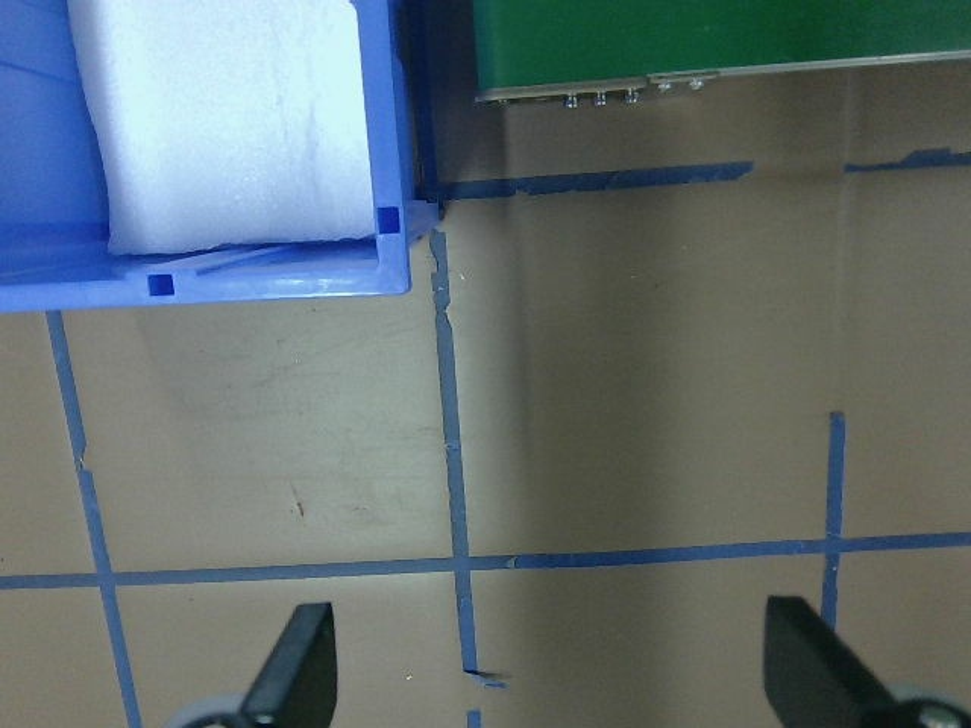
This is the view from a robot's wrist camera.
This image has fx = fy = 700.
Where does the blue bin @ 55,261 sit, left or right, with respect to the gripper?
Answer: left
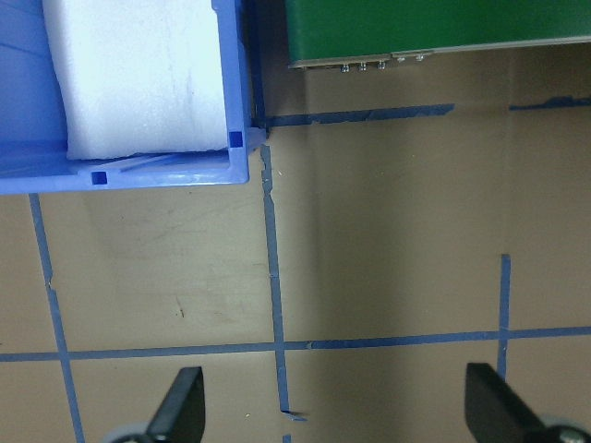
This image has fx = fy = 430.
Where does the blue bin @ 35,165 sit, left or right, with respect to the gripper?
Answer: left
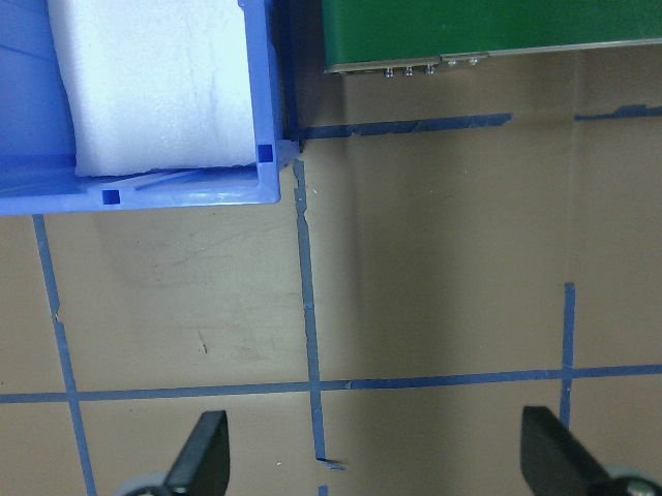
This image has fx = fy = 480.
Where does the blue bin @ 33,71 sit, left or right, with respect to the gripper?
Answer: left
